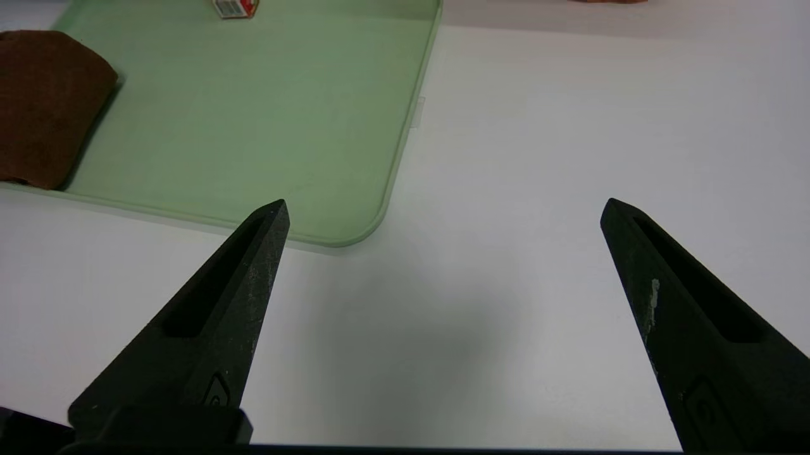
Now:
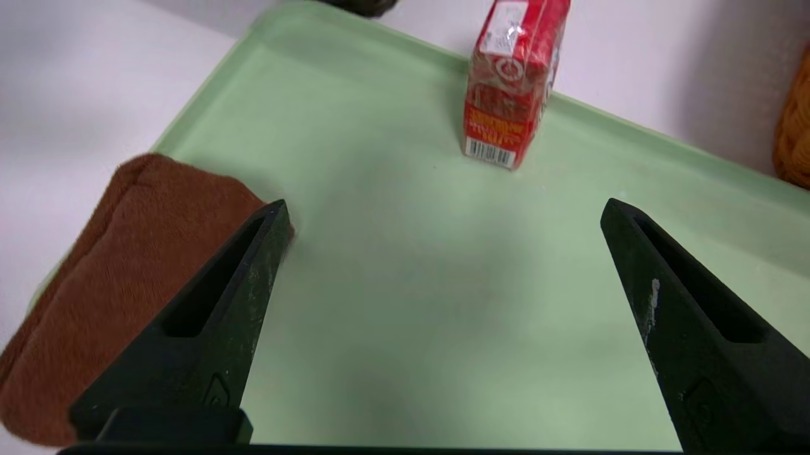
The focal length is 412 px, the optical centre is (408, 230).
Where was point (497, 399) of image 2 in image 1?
[244, 120]
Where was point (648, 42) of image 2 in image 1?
out of view
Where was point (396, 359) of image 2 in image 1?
[185, 120]
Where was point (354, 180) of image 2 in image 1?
[155, 45]
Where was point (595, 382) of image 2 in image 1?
[301, 96]
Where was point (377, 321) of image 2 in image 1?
[173, 106]
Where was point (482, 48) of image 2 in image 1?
out of view
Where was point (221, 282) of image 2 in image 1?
on the gripper
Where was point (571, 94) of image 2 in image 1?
out of view
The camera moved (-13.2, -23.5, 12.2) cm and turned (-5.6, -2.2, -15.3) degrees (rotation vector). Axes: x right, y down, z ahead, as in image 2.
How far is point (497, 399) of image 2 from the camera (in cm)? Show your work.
In image 1: (244, 120)
Lens distortion: small
With the camera's turn undone = (244, 120) rotated by (5.6, 2.2, 15.3) degrees = (297, 39)
Shift in y = 39 - 399 = -360 px
Pixels from centre = 39 - 230 = -191 px
Depth = (focal length * move down - pixels from centre * move ahead) / shift = (412 * (-23.5) - (-191) * 12.2) / (-360) = (-9682 - (-2330.2)) / (-360) = -7351.8 / (-360) = 20.4 cm
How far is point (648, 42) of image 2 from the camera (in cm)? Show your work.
In image 1: out of view, so can't triangulate
Estimated depth ~ 27.4 cm
